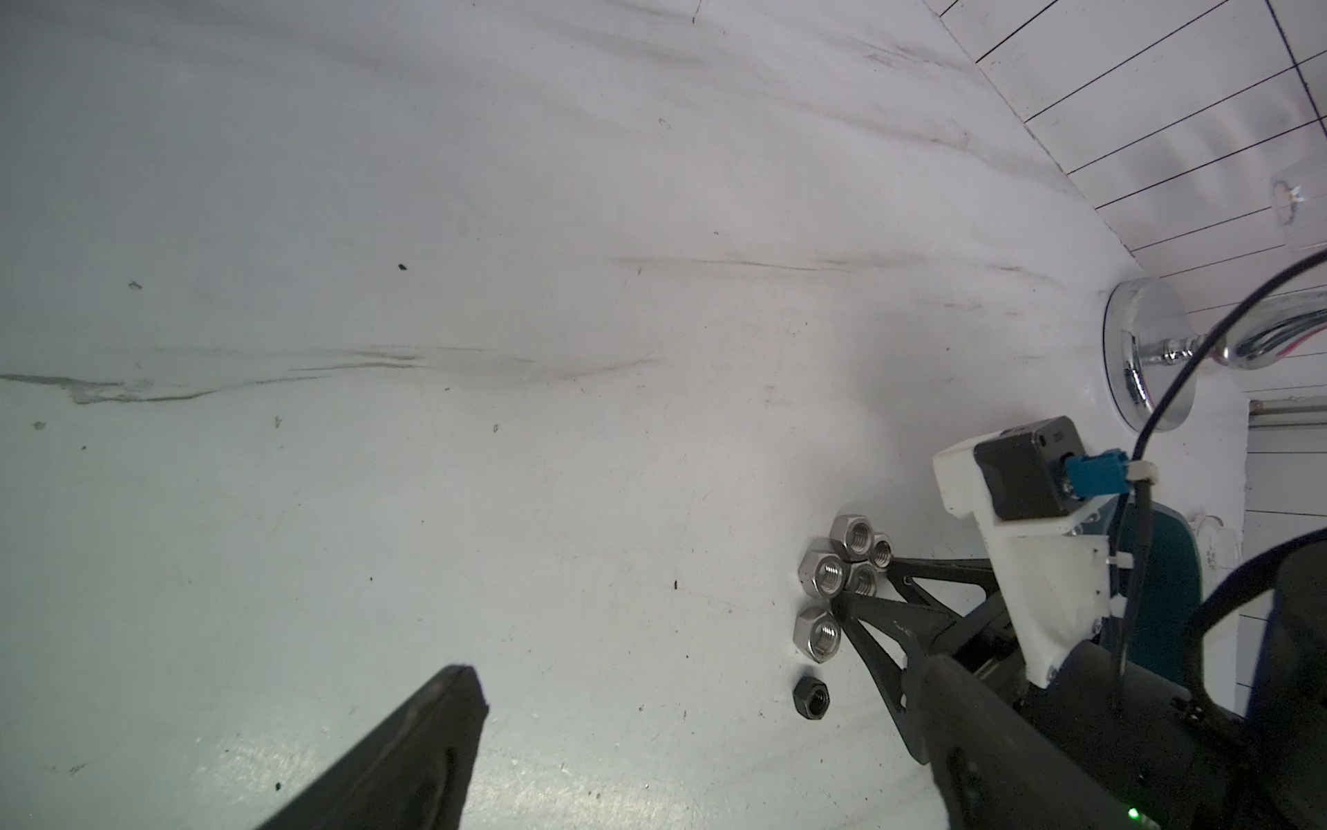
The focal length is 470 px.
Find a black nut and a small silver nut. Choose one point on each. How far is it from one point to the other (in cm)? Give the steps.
Black nut: at (808, 693), depth ≈ 25.7 cm
Small silver nut: at (817, 632), depth ≈ 26.4 cm
Difference across the image ≈ 2.9 cm
Depth difference = 26.4 − 25.7 = 0.7 cm
Distance = √(difference across the image² + depth difference²) = √(2.9² + 0.7²) = 3.0 cm
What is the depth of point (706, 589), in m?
0.240
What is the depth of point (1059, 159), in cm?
43.2
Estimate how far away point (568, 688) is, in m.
0.205
